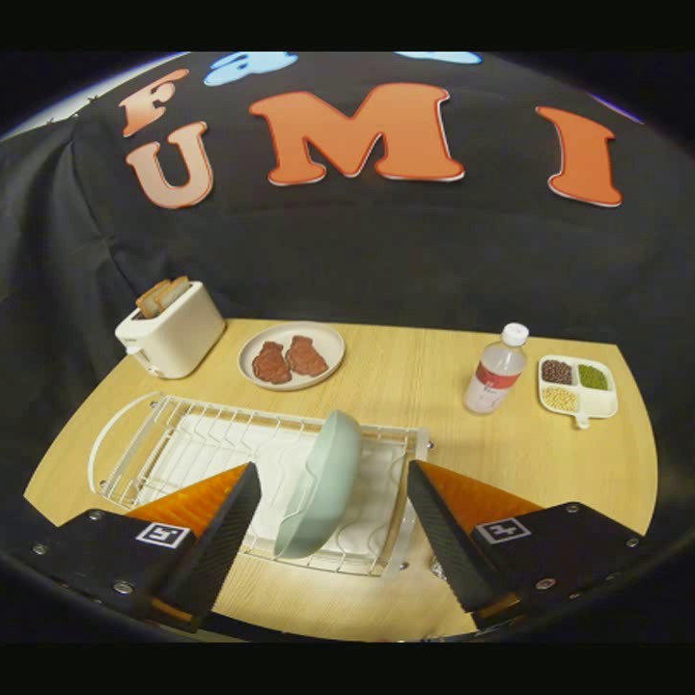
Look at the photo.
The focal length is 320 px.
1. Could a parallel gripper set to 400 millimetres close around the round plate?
yes
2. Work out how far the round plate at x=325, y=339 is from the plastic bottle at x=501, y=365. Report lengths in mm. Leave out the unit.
329
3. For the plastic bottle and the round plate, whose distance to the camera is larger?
round plate
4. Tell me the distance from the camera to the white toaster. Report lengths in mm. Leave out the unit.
528
